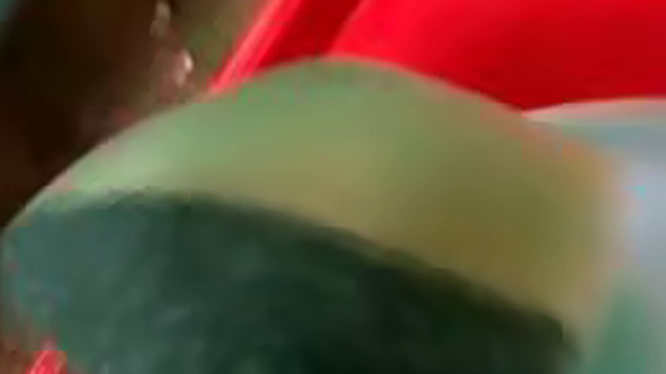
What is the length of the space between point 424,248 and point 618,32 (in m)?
0.081

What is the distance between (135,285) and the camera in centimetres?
7.4

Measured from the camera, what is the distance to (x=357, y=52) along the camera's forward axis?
5.19 inches

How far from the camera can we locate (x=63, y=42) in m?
0.128

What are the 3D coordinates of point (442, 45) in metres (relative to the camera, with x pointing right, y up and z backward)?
(0.017, 0.023, -0.133)

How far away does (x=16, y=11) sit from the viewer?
12.6 cm

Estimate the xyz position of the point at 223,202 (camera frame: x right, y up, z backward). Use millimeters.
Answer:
(-9, -1, -70)

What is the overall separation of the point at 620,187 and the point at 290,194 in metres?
0.080

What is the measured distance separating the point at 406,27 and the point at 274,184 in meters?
0.067

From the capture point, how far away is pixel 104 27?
0.422 feet

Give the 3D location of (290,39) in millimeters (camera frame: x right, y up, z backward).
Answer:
(-6, 22, -126)

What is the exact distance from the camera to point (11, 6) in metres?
0.125

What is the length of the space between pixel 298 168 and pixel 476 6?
0.228ft

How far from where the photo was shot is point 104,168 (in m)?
0.077

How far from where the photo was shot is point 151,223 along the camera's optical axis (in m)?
0.072

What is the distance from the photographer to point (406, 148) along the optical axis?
7.7cm
